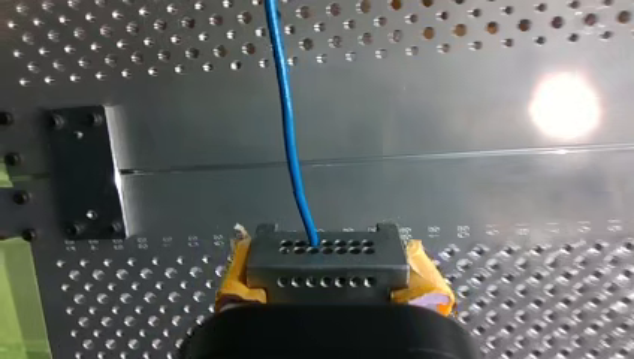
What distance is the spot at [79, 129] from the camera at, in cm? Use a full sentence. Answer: The distance between the lens and the spot at [79, 129] is 32.9 centimeters.
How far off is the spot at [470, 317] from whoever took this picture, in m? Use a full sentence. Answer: The estimated depth of the spot at [470, 317] from the camera is 0.332 meters.
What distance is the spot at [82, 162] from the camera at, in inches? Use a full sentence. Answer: From the viewpoint of this photo, the spot at [82, 162] is 13.2 inches away.
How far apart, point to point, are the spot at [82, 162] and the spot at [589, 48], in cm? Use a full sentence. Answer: The segment joining the spot at [82, 162] and the spot at [589, 48] has a length of 35.6 centimeters.
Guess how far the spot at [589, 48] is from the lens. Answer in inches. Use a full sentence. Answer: The camera sees the spot at [589, 48] at a depth of 11.3 inches.
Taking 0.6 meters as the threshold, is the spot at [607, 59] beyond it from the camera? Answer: no
